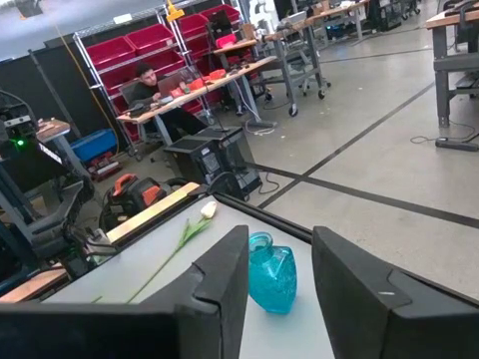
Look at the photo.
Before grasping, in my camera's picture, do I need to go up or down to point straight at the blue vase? down
